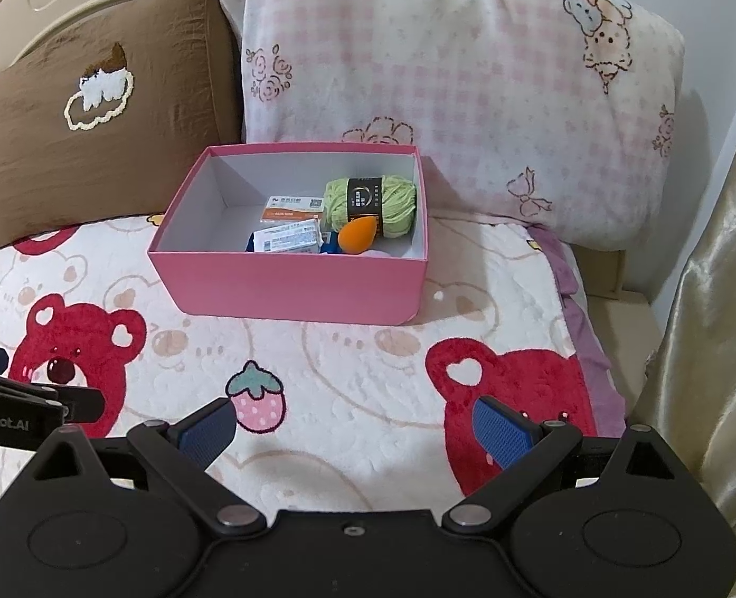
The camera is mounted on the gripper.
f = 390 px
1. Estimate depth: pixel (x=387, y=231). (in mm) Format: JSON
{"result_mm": 465}
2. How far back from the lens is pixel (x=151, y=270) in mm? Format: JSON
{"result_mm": 462}
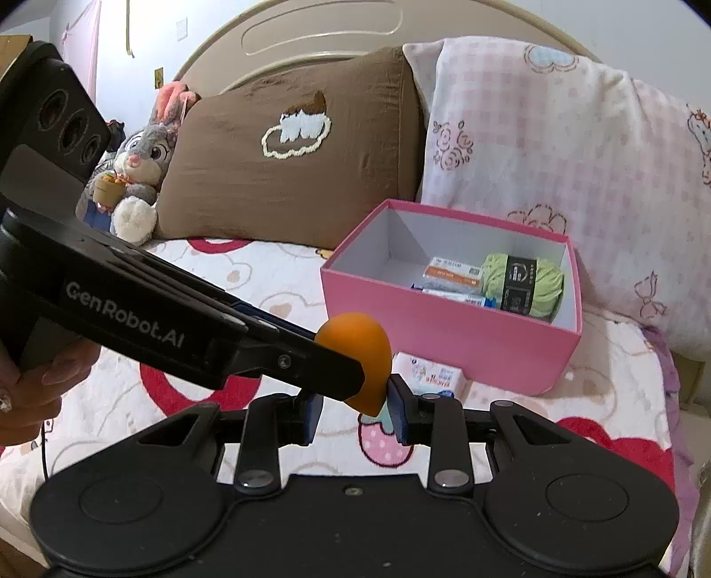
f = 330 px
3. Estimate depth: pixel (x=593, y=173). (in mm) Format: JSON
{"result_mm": 319}
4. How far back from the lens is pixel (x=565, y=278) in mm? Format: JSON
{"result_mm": 361}
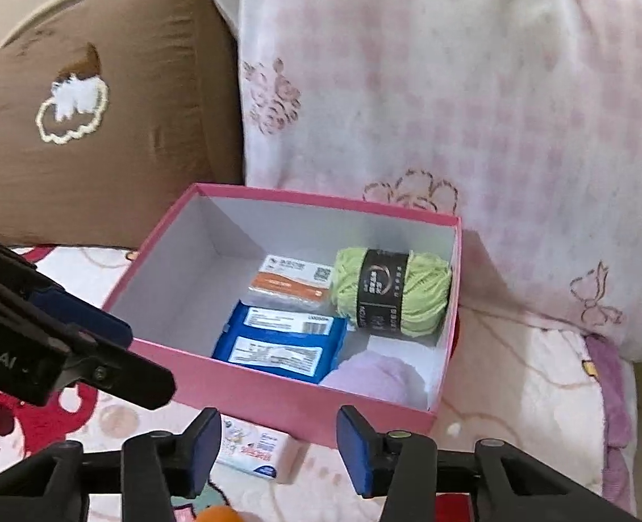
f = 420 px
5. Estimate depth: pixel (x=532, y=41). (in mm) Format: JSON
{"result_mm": 270}
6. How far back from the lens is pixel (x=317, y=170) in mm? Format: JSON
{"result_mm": 398}
